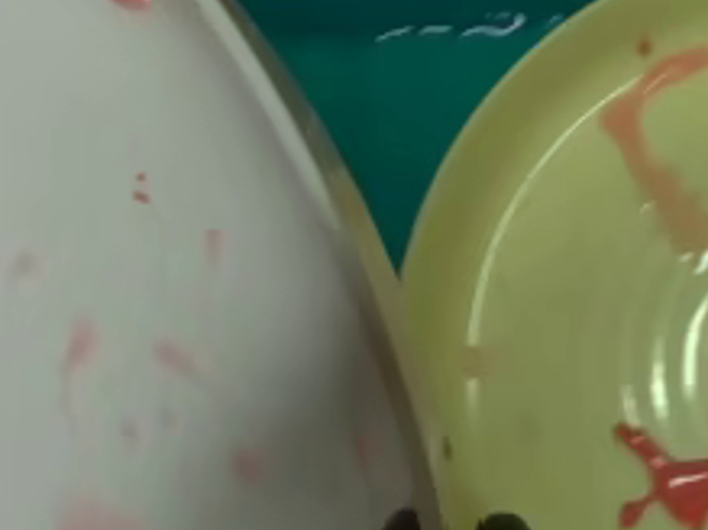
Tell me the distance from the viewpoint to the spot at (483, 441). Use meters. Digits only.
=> 0.232
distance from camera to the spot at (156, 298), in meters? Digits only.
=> 0.112
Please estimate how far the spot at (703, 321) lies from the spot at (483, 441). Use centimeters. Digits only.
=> 5.6
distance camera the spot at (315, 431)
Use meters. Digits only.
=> 0.105
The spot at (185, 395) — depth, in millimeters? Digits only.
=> 111
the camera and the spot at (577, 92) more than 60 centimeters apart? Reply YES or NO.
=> NO.
